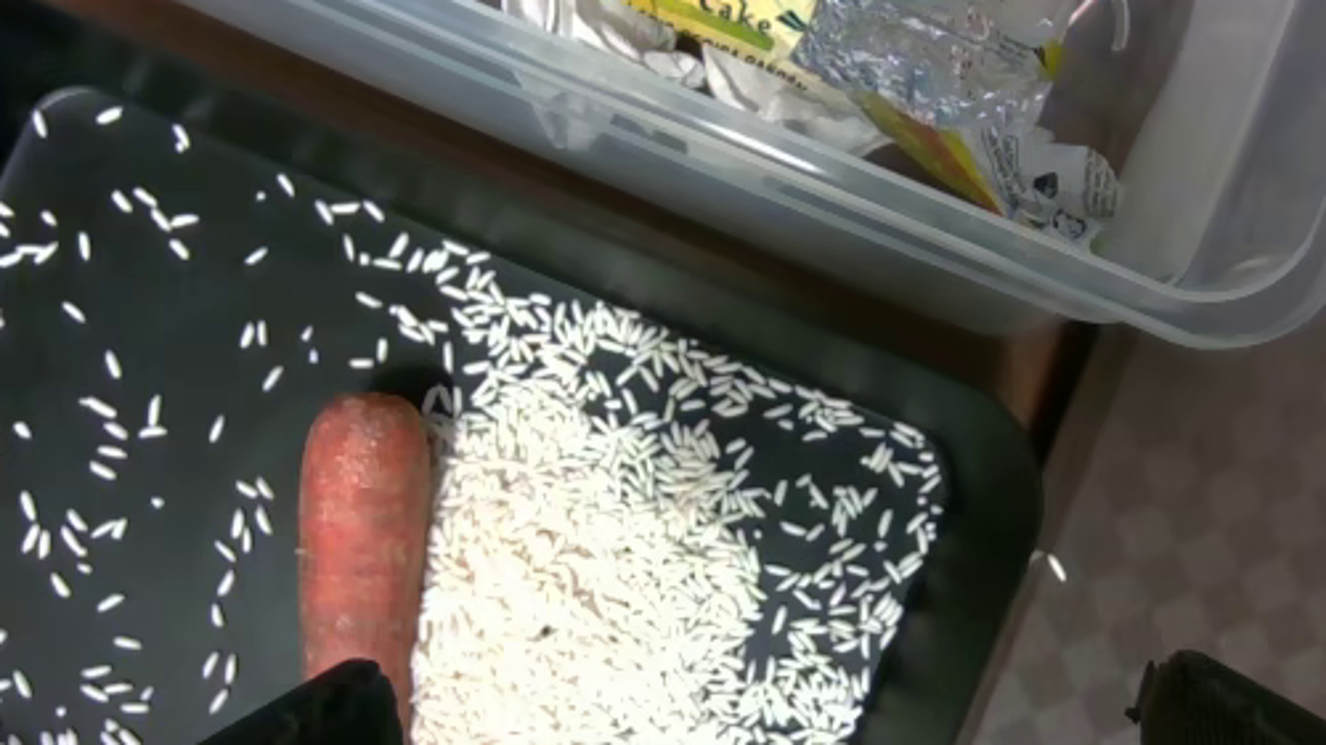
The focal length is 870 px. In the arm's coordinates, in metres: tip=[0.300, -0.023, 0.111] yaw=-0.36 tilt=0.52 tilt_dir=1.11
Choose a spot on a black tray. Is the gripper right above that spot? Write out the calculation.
Black tray: pixel (1, 51)
Spot straight below the gripper: (733, 565)
Error right in the picture ≈ -0.177 m
Error up in the picture ≈ 0.121 m
Picture right, in the arm's axes = (cos(yaw), sin(yaw)) = (cos(-0.36), sin(-0.36)) = (0.936, -0.352)
Picture up, in the arm's axes = (-sin(yaw), cos(yaw)) = (0.352, 0.936)
Move = error right × picture right + error up × picture up = -0.177 × (0.936, -0.352) + 0.121 × (0.352, 0.936) = (-0.123, 0.176) m
New position = tip + move = (0.300, -0.023) + (-0.123, 0.176) = (0.177, 0.153) m
Distance to move = √((-0.123)² + 0.176²) = 0.215 m
Lined up (within 0.02 m)? 0.215 ≥ 0.02, so no
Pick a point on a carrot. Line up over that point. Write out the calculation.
Carrot: pixel (367, 446)
Spot straight below the gripper: (733, 565)
Error right in the picture ≈ -0.080 m
Error up in the picture ≈ 0.028 m
Picture right, in the arm's axes = (cos(yaw), sin(yaw)) = (cos(-0.36), sin(-0.36)) = (0.936, -0.352)
Picture up, in the arm's axes = (-sin(yaw), cos(yaw)) = (0.352, 0.936)
Move = error right × picture right + error up × picture up = -0.080 × (0.936, -0.352) + 0.028 × (0.352, 0.936) = (-0.065, 0.054) m
New position = tip + move = (0.300, -0.023) + (-0.065, 0.054) = (0.235, 0.031) m
Distance to move = √((-0.065)² + 0.054²) = 0.085 m
Lined up before the move (within 0.02 m)? 0.085 ≥ 0.02, so no
